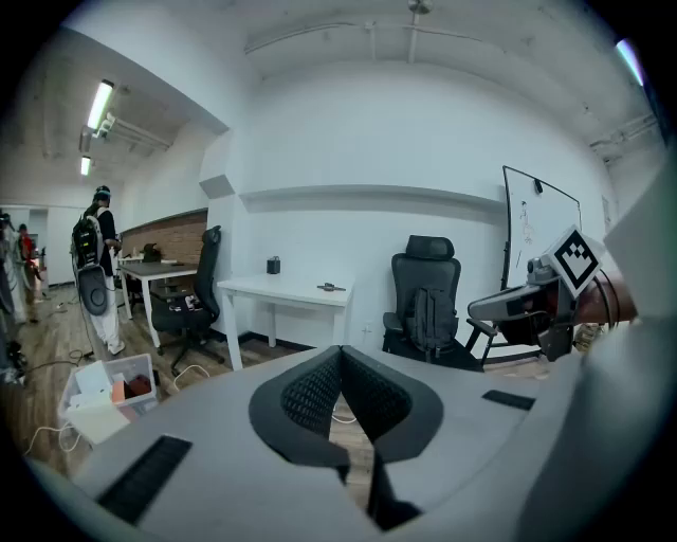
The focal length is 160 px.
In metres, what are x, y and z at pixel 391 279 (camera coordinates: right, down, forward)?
(0.459, 0.091, 1.356)

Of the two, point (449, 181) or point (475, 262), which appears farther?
point (475, 262)

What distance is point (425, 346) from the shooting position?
91.0 cm

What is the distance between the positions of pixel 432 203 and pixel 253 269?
6.089 ft

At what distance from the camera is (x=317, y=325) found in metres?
1.518

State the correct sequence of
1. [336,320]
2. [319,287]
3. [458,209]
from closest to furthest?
[336,320], [319,287], [458,209]

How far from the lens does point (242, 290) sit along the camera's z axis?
2.892 feet

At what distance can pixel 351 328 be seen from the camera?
1454 mm

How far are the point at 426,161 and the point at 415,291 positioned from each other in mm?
1055

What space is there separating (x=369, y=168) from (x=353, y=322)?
4.378 ft

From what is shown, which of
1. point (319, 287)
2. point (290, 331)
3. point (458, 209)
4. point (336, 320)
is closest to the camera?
point (336, 320)

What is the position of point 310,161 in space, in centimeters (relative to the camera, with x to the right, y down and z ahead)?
(-24.8, -93.4, 121.7)

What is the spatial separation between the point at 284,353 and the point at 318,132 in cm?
218.1

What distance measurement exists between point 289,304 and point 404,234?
1074mm

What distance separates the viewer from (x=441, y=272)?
1146 mm

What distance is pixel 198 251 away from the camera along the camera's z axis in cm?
176.2

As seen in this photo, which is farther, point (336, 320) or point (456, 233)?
point (456, 233)

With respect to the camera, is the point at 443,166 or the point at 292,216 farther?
the point at 292,216

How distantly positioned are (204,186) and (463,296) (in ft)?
9.211

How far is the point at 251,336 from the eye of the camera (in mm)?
1671

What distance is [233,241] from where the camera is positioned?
139.3cm

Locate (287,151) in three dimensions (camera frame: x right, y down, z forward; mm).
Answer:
(-481, -1089, 1247)

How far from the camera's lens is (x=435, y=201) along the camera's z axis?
123.1 cm
